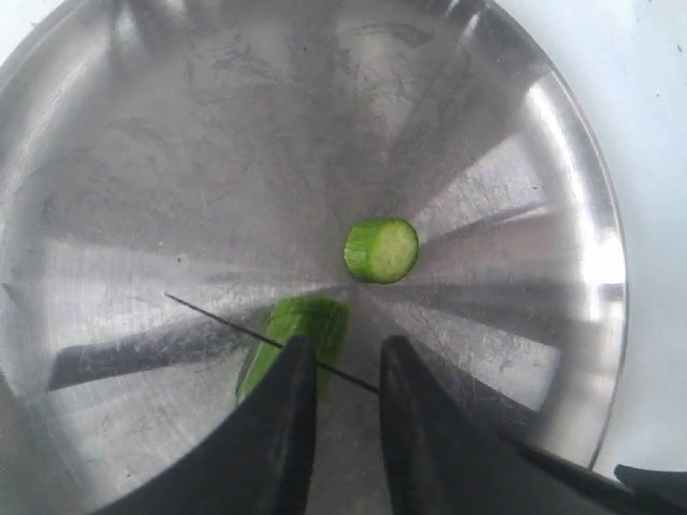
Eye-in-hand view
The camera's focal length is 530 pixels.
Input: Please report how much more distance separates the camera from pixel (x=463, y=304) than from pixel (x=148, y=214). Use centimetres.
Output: 5.0cm
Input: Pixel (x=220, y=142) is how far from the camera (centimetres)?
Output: 16.6cm
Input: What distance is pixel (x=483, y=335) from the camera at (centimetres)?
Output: 20.7cm
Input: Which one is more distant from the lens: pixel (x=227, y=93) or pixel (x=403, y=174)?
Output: pixel (x=403, y=174)
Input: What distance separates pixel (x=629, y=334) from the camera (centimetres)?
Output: 27.1cm
